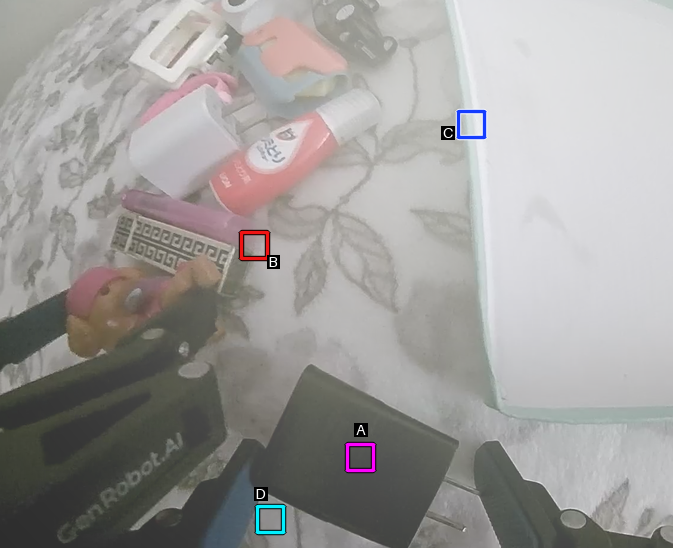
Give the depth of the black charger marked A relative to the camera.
9.4 cm.
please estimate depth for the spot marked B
15.5 cm.
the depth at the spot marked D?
12.2 cm.
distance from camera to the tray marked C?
10.9 cm.
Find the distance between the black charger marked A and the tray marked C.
11.0 cm.
